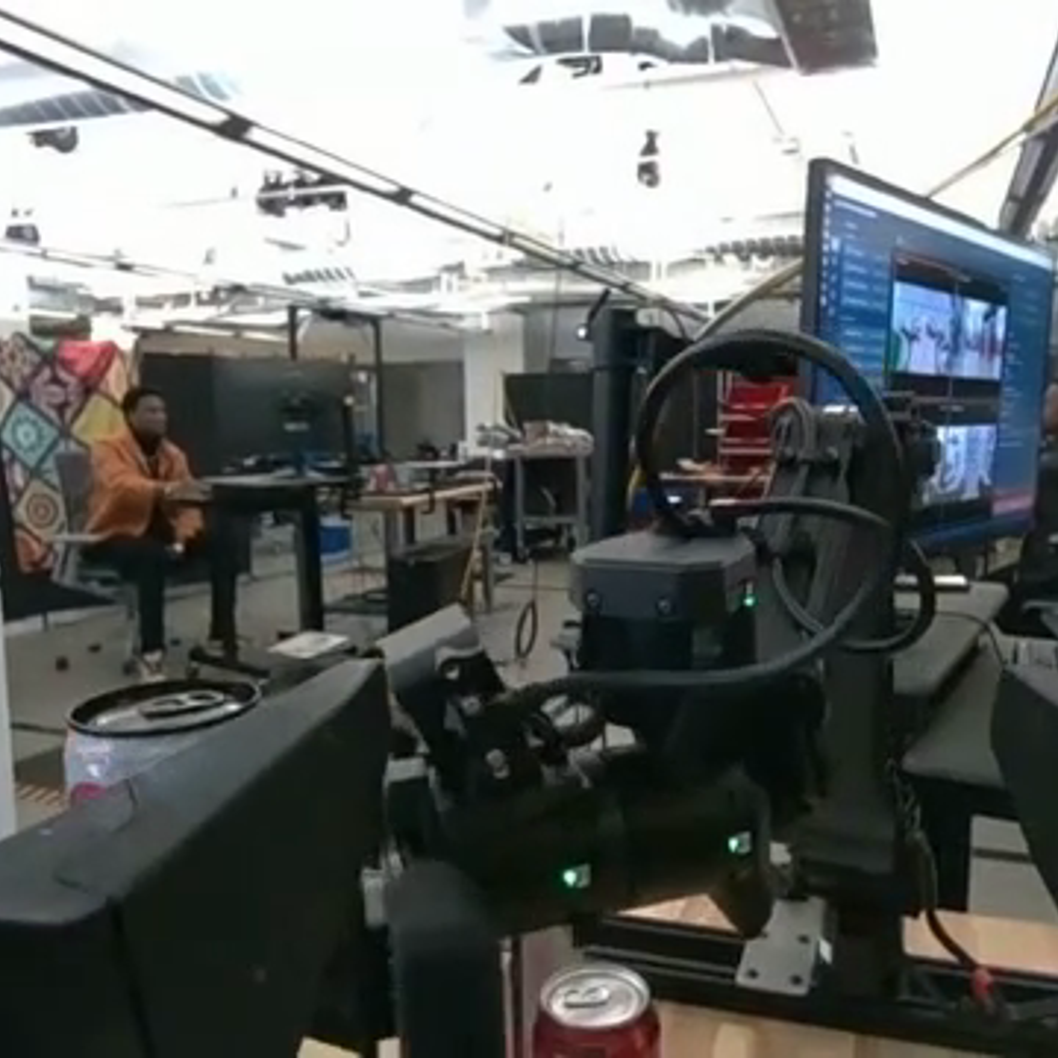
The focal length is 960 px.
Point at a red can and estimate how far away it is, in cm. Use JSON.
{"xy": [609, 1015], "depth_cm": 46.0}
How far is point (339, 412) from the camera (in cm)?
456.0
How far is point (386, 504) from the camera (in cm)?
473.8
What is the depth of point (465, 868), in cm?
29.7
